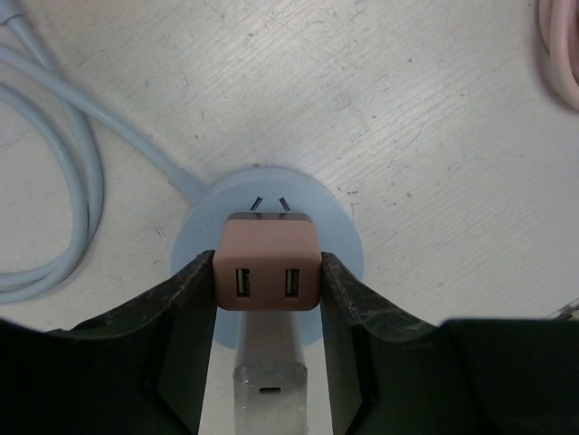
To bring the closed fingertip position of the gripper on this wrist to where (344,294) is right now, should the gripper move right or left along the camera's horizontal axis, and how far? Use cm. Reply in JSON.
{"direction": "right", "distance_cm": 2.2}

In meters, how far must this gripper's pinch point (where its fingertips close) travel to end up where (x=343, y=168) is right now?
0.078

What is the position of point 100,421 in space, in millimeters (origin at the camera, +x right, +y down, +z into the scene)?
(-31, 34, 60)

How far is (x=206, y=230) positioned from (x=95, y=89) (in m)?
0.090

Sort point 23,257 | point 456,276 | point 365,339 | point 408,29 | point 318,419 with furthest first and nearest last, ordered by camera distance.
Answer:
point 318,419
point 456,276
point 23,257
point 408,29
point 365,339

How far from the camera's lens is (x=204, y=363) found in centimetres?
11.9

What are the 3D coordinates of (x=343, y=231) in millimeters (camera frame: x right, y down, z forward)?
(31, 5, 182)

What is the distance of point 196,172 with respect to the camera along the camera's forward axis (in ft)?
0.634

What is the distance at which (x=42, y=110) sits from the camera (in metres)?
0.177

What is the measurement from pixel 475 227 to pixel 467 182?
0.099 feet

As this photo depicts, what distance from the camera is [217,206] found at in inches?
6.89

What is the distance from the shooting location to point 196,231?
0.177 metres

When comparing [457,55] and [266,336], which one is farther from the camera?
[457,55]

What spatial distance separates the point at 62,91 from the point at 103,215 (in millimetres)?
65

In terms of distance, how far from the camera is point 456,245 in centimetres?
21.9

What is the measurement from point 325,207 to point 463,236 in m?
0.099

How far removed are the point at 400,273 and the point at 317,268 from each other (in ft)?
0.370

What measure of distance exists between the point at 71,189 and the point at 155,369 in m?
0.146

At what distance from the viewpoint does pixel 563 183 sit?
21.1 cm

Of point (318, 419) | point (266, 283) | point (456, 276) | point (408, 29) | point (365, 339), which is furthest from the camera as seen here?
point (318, 419)

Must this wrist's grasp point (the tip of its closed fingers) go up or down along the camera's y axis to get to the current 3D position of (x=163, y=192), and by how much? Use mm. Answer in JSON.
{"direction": "up", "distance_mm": 32}

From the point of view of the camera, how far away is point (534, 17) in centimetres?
18.1

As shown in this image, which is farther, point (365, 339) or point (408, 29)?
point (408, 29)

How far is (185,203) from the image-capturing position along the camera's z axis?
198 mm

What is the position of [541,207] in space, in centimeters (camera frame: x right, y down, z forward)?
(15.8, -0.8, 21.5)

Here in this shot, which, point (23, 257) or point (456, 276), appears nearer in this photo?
point (23, 257)

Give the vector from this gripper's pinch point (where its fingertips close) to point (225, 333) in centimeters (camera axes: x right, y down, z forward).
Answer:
(-2.6, 4.6, 4.8)
